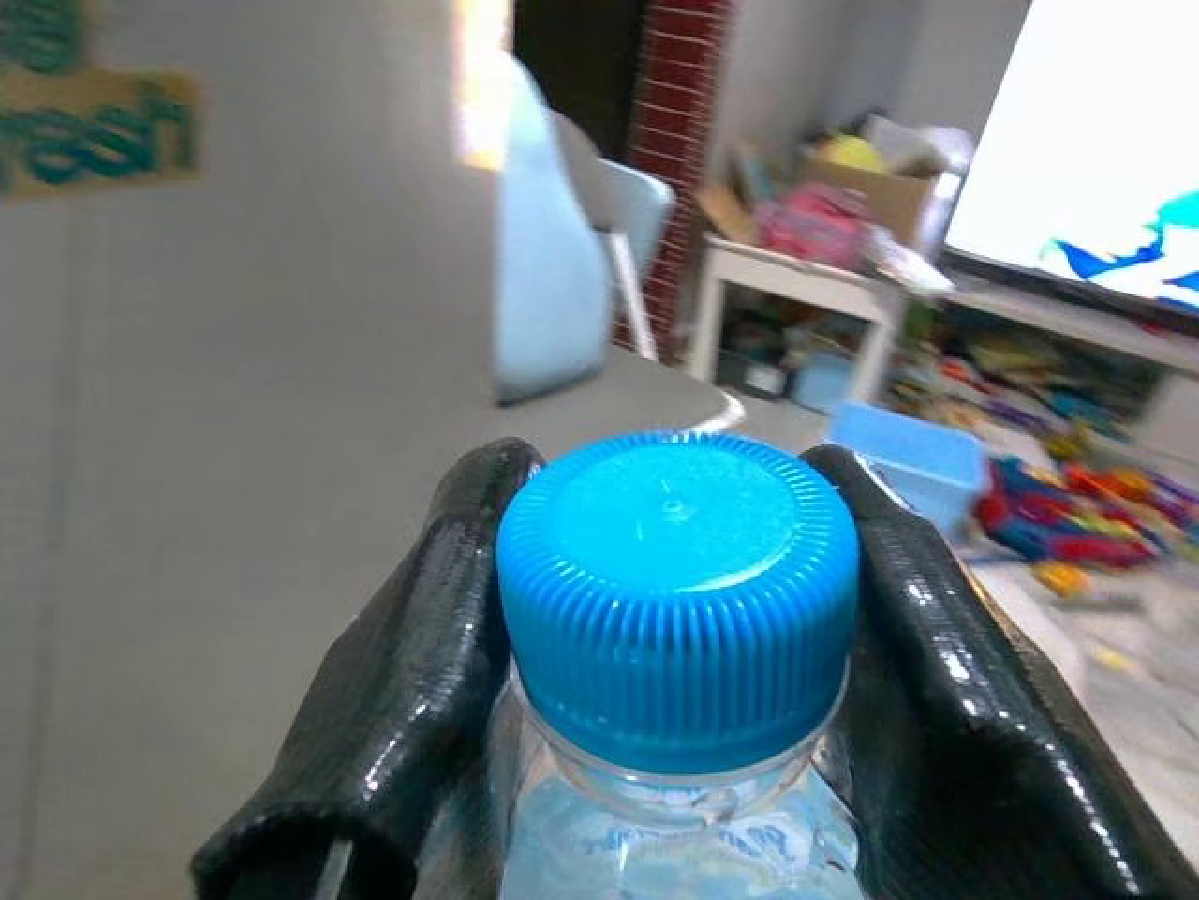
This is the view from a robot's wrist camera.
Q: How far from the camera would you say the ribbed blue cap is?
A: about 6.2 centimeters
Q: Does the ribbed blue cap measure less than 1 centimeter from side to side?
A: no
